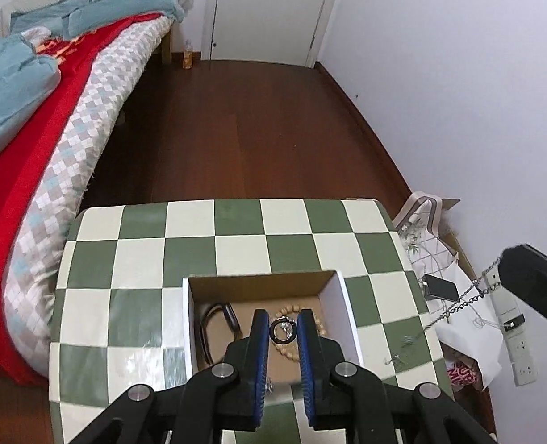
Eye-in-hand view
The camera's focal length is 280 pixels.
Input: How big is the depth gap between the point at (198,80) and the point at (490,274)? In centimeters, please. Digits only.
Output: 92.3
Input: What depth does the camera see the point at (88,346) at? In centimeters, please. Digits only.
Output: 26.5
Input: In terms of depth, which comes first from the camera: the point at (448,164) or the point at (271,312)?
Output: point at (271,312)
